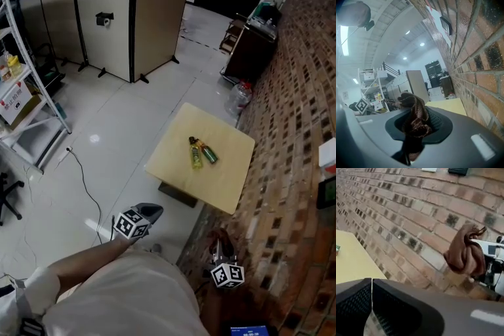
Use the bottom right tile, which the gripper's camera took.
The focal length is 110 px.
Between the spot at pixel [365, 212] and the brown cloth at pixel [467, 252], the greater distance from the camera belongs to the spot at pixel [365, 212].
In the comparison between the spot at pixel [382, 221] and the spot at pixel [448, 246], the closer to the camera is the spot at pixel [448, 246].
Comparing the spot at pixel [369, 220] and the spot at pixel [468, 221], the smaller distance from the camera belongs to the spot at pixel [468, 221].
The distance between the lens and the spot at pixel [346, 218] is 966 millimeters.
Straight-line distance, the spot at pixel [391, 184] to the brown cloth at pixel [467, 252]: 664 millimeters.
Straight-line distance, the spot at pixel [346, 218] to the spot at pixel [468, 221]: 1108 millimeters.
